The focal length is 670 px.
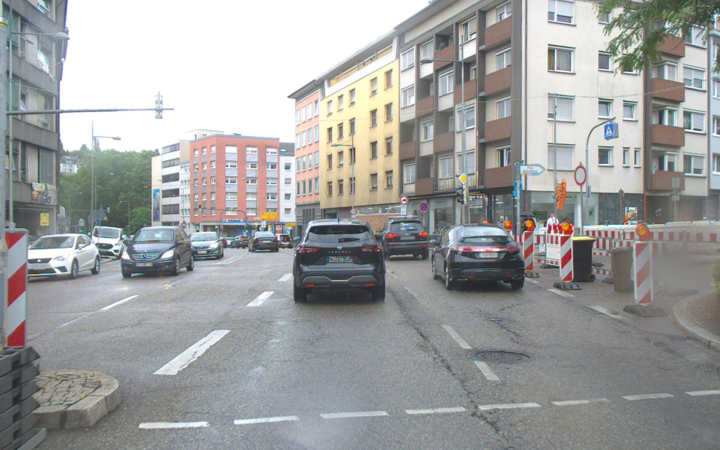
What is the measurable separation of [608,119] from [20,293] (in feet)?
138

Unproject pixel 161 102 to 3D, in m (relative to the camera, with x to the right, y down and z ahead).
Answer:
(-7.12, -4.21, 23.95)

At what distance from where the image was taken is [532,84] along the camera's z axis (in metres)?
40.9

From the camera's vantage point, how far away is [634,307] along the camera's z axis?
11646 mm

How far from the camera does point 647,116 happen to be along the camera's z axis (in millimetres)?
44263

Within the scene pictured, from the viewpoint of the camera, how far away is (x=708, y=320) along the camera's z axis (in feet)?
32.4

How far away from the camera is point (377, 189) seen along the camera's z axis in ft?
195

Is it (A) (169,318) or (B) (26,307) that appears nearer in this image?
(B) (26,307)

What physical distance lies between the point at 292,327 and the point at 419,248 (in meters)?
17.6

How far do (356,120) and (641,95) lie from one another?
2759cm

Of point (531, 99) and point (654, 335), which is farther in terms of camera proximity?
point (531, 99)

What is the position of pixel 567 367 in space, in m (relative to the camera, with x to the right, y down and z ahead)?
(2.28, 1.49, 7.32)

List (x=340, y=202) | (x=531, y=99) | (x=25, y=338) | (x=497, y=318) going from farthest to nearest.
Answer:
(x=340, y=202) > (x=531, y=99) > (x=497, y=318) > (x=25, y=338)

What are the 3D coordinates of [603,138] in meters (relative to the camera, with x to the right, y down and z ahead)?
(15.58, -5.27, 42.61)

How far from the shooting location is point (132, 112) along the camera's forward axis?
2325 cm

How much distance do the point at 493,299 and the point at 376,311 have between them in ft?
8.95

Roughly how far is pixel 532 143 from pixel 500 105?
3.68m

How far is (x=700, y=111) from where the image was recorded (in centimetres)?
4750

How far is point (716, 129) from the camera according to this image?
4929cm

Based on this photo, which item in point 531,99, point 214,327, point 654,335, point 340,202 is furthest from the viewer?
point 340,202

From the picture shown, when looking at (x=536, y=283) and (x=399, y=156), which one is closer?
(x=536, y=283)

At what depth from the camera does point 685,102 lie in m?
46.4

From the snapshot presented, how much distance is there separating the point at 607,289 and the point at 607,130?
23.6 metres
